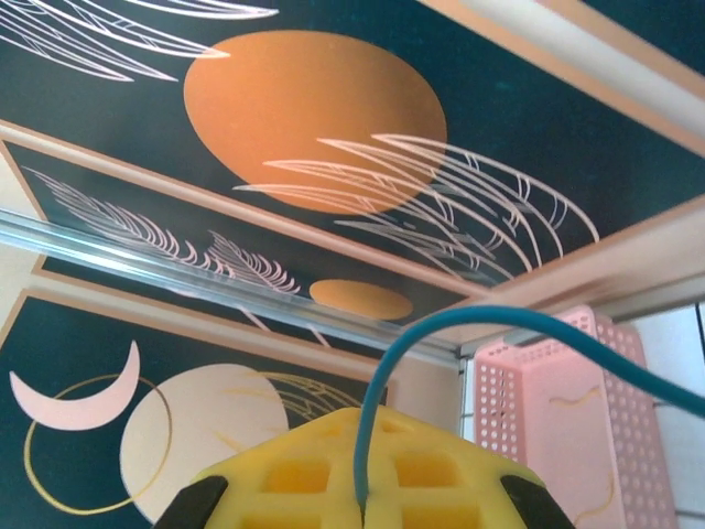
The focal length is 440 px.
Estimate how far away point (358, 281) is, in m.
0.659
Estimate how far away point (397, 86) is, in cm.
31.4
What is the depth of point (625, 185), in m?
0.367
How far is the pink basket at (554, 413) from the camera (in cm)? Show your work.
Physical size ≈ 21.6 cm
Edges: (476, 434), (659, 434)
Size in the image = 659 − 476 = 183 px
Distance from the camera = focal length × physical size / size in the image = 440 × 21.6 / 183 = 51.9 cm
